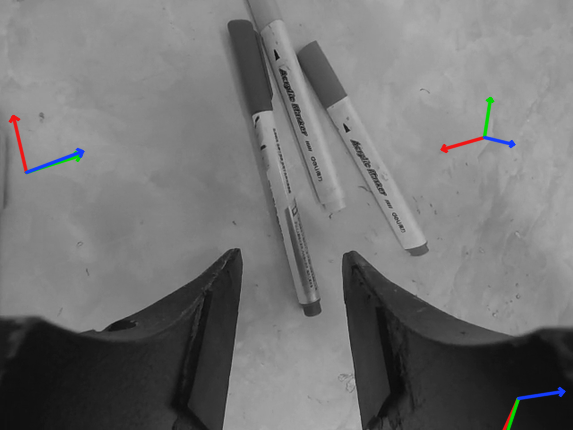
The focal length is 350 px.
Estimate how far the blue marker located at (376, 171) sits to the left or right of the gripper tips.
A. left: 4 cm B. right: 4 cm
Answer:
B
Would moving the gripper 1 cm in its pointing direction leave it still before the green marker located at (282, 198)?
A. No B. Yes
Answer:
B
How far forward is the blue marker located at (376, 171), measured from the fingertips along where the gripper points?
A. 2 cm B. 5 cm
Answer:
B
